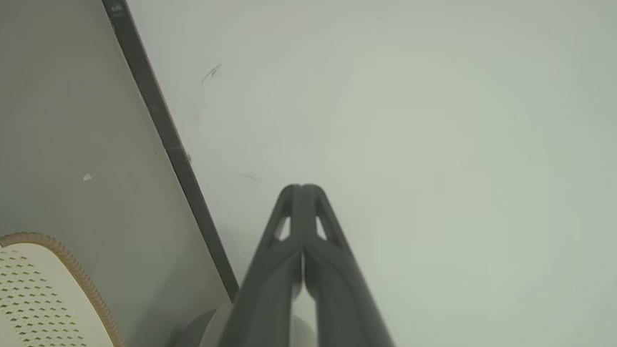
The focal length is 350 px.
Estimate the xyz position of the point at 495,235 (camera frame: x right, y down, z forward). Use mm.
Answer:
(448, 147, 824)

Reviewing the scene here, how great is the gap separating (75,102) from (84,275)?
34.1 cm

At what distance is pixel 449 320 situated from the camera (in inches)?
40.75

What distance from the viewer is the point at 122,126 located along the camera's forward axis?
2.379ft

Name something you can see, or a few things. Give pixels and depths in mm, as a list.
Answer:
- basket (29, 297): 434 mm

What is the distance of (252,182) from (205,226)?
238 millimetres

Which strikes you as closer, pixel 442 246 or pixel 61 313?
pixel 61 313

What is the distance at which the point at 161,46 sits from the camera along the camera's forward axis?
73.0 centimetres

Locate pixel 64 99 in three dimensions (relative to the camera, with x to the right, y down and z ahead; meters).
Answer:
(-0.418, -0.128, 0.583)

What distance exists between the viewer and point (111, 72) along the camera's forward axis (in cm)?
70.1

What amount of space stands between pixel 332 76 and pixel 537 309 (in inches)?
33.07

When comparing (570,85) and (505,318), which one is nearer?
(570,85)

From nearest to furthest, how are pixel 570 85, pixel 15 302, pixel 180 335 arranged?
pixel 15 302 → pixel 570 85 → pixel 180 335

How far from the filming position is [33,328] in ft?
1.51

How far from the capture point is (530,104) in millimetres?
643

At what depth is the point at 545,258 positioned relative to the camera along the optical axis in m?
0.82

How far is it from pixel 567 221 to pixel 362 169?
466 millimetres

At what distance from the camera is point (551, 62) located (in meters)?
0.60
